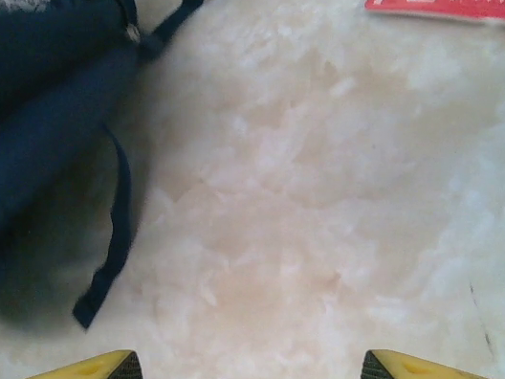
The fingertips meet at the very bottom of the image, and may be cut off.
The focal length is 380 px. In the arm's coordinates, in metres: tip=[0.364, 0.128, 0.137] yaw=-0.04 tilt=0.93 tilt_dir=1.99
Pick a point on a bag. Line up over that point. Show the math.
Bag: at (10, 108)
Going straight down, the gripper lands at: (373, 365)
Gap right in the picture ≈ -0.167 m
Gap up in the picture ≈ 0.144 m
Picture right, in the arm's axes = (cos(yaw), sin(yaw)) = (cos(-0.04), sin(-0.04)) = (0.999, -0.040)
Picture up, in the arm's axes = (-sin(yaw), cos(yaw)) = (0.040, 0.999)
Move = gap right × picture right + gap up × picture up = -0.167 × (0.999, -0.040) + 0.144 × (0.040, 0.999) = (-0.161, 0.151) m
Target = tip + move = (0.364, 0.128) + (-0.161, 0.151) = (0.203, 0.279) m
Length of the move = √((-0.161)² + 0.151²) = 0.221 m
Already lined up (within 0.02 m)? 0.221 ≥ 0.02, so no
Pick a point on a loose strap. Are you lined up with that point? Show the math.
Loose strap: at (114, 233)
Going straight down, the gripper lands at: (373, 365)
Gap right in the picture ≈ -0.205 m
Gap up in the picture ≈ 0.108 m
Picture right, in the arm's axes = (cos(yaw), sin(yaw)) = (cos(-0.04), sin(-0.04)) = (0.999, -0.040)
Picture up, in the arm's axes = (-sin(yaw), cos(yaw)) = (0.040, 0.999)
Move = gap right × picture right + gap up × picture up = -0.205 × (0.999, -0.040) + 0.108 × (0.040, 0.999) = (-0.200, 0.116) m
Target = tip + move = (0.364, 0.128) + (-0.200, 0.116) = (0.164, 0.244) m
Length of the move = √((-0.200)² + 0.116²) = 0.231 m
Lined up (within 0.02 m)? 0.231 ≥ 0.02, so no
